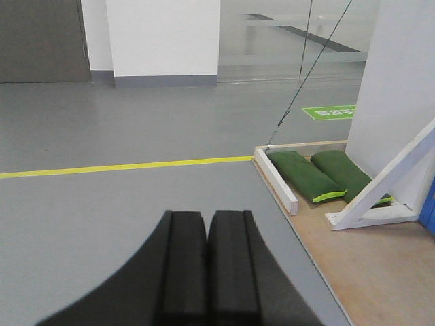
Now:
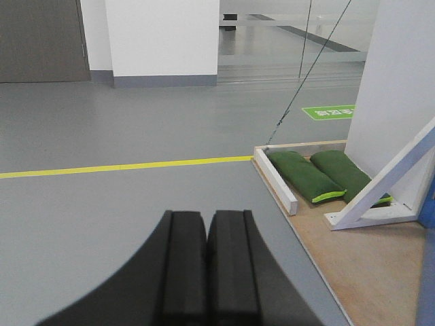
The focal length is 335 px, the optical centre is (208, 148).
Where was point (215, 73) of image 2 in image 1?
[216, 73]
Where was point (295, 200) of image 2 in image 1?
[295, 199]
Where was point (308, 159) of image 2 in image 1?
[308, 159]
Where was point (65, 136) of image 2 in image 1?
[66, 136]
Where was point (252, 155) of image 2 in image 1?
[252, 155]
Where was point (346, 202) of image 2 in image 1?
[346, 202]
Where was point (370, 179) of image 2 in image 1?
[370, 179]
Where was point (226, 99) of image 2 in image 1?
[227, 99]
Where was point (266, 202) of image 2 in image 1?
[267, 202]
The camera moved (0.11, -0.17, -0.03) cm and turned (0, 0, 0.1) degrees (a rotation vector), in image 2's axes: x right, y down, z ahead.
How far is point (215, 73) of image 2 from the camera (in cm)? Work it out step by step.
In image 1: (216, 73)
Lens distortion: small
With the camera's turn undone = (216, 73) rotated by (0, 0, -0.1) degrees = (216, 73)
Parallax in x = 216 - 215 = 1 px, too small to triangulate
Estimated depth ≈ 315.4 cm
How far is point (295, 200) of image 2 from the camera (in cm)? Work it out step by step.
In image 1: (295, 199)
Lens distortion: small
With the camera's turn undone = (295, 199) rotated by (0, 0, -0.1) degrees = (295, 199)
Parallax in y = 199 - 200 = -1 px, too small to triangulate
Estimated depth ≈ 144.7 cm
